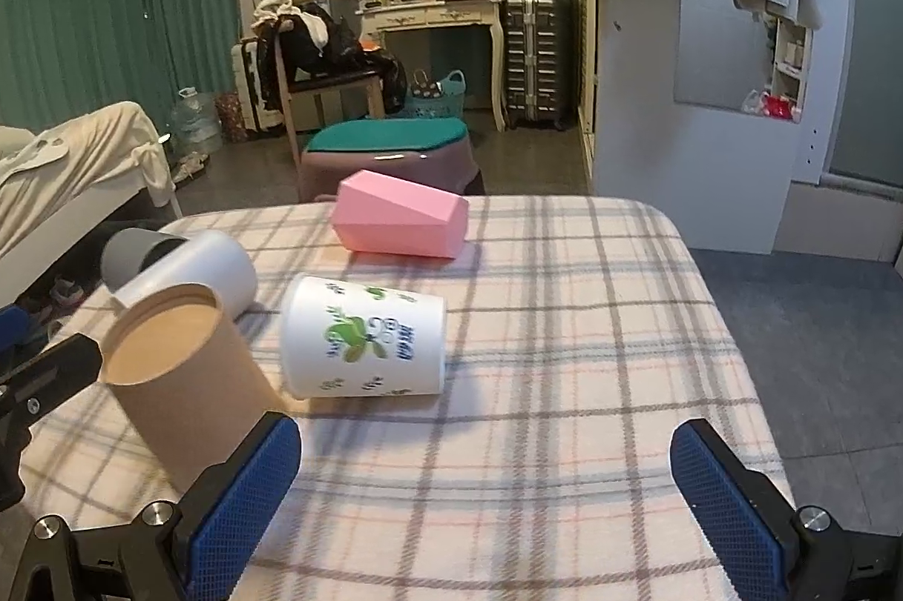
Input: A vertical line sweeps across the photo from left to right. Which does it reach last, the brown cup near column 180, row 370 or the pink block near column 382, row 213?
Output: The pink block.
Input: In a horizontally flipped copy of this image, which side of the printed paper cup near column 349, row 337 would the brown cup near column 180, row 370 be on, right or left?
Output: Right.
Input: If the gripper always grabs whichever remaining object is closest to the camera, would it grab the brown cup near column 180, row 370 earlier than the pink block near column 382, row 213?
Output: Yes.
